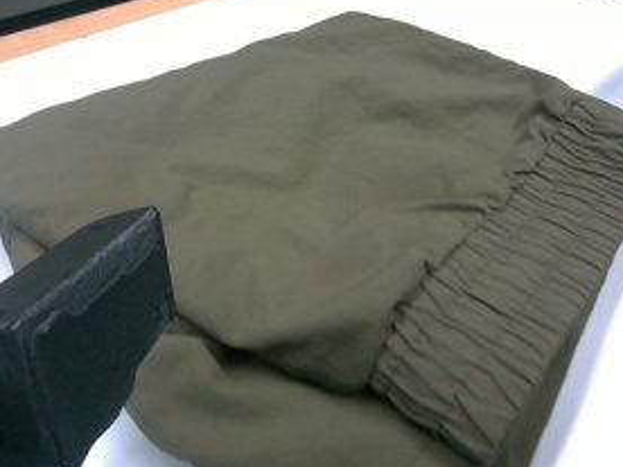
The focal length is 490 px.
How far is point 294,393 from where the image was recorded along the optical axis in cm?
15.3

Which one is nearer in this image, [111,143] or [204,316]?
[204,316]

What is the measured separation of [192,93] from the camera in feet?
0.92

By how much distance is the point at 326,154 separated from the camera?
0.25 metres

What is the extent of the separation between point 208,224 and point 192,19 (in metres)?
0.29

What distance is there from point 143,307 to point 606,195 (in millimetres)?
202

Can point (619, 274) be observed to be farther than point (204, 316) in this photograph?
Yes

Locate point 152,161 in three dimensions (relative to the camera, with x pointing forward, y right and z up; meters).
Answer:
(0.237, -0.072, 0.033)

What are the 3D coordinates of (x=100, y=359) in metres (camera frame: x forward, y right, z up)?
(0.073, -0.030, -0.018)

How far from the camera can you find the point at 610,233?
0.19 meters

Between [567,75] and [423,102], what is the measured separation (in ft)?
0.52

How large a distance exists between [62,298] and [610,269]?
0.721 feet

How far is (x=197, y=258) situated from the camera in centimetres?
17.4

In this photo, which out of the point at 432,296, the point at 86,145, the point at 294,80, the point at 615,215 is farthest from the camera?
the point at 294,80

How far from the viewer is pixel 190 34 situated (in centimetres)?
40.1

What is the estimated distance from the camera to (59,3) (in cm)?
161.9

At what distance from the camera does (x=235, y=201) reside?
0.22m

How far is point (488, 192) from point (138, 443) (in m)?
0.16

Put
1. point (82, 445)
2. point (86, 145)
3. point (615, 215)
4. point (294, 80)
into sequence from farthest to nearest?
point (294, 80) > point (86, 145) > point (615, 215) > point (82, 445)

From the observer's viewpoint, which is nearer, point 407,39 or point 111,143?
point 111,143

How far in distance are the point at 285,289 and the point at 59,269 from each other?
0.319 ft

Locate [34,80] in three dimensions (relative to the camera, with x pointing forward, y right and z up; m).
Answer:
(0.351, -0.182, 0.102)

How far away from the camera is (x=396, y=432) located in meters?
0.14
